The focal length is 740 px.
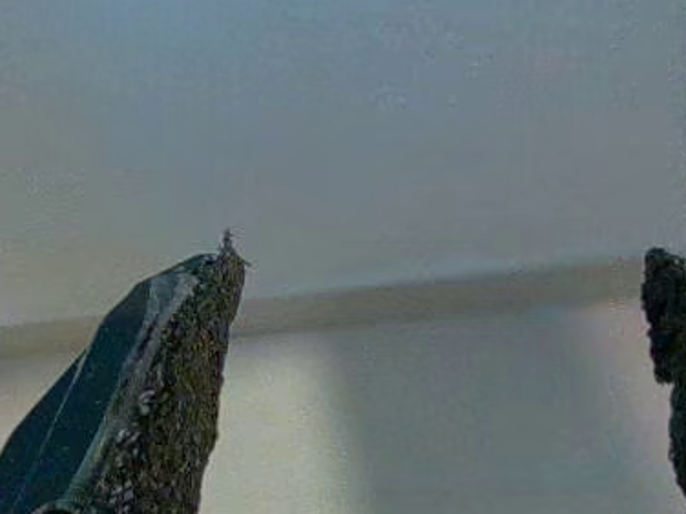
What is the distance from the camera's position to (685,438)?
0.324ft

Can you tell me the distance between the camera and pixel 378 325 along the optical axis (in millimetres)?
901

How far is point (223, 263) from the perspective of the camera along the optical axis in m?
0.11

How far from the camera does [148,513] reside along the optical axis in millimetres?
79

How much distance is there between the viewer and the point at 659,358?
11.0cm

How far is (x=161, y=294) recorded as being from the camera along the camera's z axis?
9.2 cm

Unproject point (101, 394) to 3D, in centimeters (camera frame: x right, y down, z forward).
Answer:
(-2.4, 1.4, 7.8)

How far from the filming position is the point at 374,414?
0.87 metres

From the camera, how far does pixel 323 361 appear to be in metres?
0.91

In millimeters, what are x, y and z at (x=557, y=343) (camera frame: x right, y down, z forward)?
(238, 95, 820)

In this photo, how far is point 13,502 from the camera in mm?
70

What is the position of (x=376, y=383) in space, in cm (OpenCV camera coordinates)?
(4.0, 14.7, 88.3)
